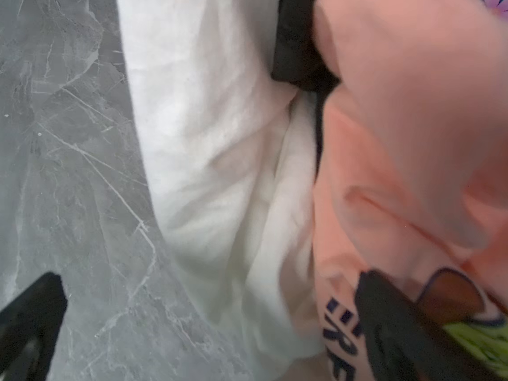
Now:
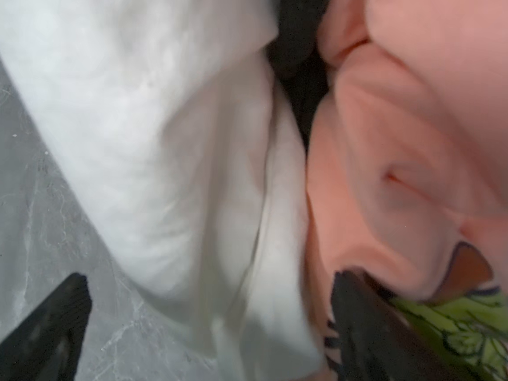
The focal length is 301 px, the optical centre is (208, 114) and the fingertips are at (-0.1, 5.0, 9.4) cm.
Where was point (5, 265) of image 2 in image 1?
out of view
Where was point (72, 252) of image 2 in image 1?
[65, 237]
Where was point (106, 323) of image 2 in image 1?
[100, 310]
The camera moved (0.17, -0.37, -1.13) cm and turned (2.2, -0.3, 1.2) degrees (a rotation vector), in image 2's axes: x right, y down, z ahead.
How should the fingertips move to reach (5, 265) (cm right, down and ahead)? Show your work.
In image 1: out of view, so can't triangulate
Depth by eye ~ 23.6 cm
Right of the camera ~ -16.1 cm
Down from the camera ~ 11.2 cm
Offset = (right, down, depth) - fingertips = (-16.1, 11.2, 23.6) - (-0.1, 5.0, 9.4) = (-16.0, 6.2, 14.2) cm
Between the fingers? no
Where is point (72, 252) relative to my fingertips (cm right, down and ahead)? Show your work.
In image 1: (65, 237)
Lens distortion: small
Corrected for the turn = (65, 237) rotated by (-2.2, 0.3, -1.2) degrees = (67, 253)
Shift in x = 67 - 72 = -5 px, too small to triangulate
Depth by eye ~ 24.0 cm
Right of the camera ~ -10.9 cm
Down from the camera ~ 10.4 cm
Offset = (right, down, depth) - fingertips = (-10.9, 10.4, 24.0) - (-0.1, 5.0, 9.4) = (-10.8, 5.4, 14.6) cm
Between the fingers? no
